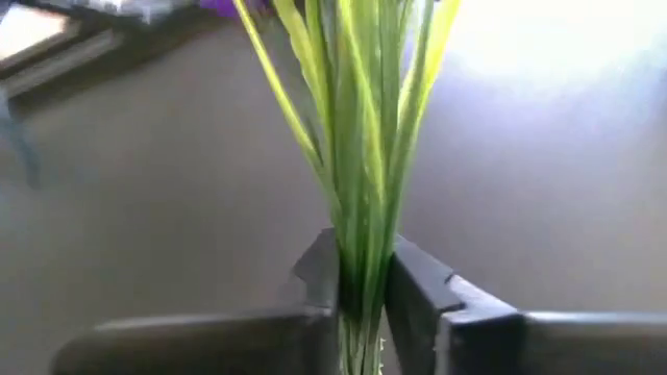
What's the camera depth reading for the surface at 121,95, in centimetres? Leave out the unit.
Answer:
29.4
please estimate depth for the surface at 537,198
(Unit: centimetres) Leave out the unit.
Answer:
17.9
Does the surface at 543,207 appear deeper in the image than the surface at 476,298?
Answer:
yep
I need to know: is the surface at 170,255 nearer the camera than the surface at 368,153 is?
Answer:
nope
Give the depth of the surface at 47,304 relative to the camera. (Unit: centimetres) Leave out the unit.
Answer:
22.0
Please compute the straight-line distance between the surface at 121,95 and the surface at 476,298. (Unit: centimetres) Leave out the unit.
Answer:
33.3
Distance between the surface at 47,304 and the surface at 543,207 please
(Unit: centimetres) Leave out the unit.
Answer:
31.0
